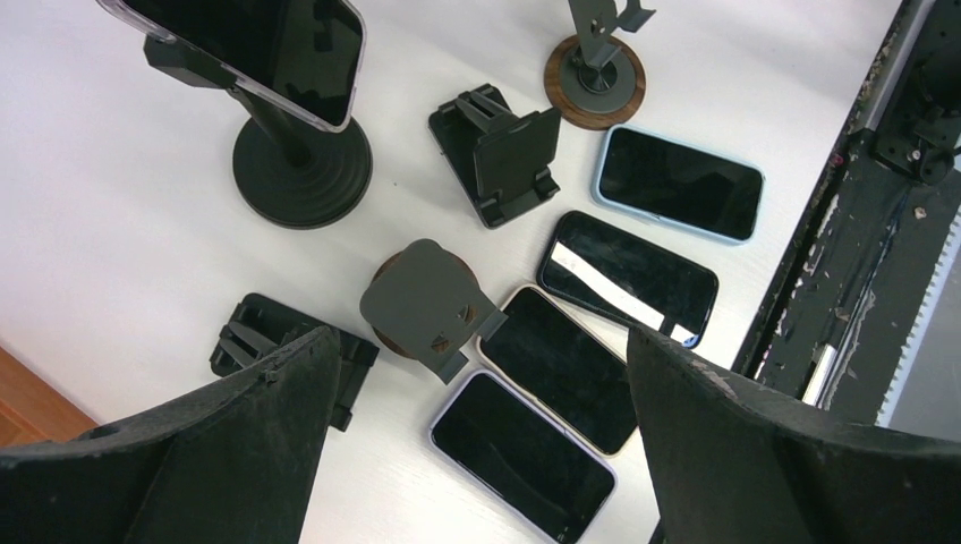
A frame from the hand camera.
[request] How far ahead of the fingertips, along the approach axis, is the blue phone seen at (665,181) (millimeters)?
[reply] 256 millimeters.
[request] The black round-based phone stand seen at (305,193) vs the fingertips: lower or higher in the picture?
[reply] Higher.
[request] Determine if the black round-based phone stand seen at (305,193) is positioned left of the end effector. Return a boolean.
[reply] True
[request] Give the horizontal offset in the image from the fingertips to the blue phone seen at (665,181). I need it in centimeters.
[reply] Right: 16.1 centimeters.
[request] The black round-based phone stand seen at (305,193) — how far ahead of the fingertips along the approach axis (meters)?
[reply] 0.222 meters.
